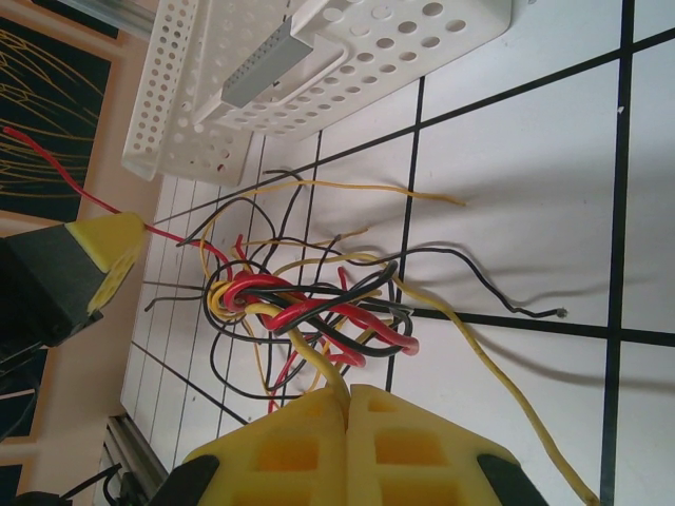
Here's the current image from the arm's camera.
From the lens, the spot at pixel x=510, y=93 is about 18cm away.
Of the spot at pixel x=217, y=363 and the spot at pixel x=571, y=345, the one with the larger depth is the spot at pixel x=217, y=363.
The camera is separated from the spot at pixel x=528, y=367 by 15cm.
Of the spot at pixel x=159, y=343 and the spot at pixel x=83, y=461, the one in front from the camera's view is the spot at pixel x=159, y=343.
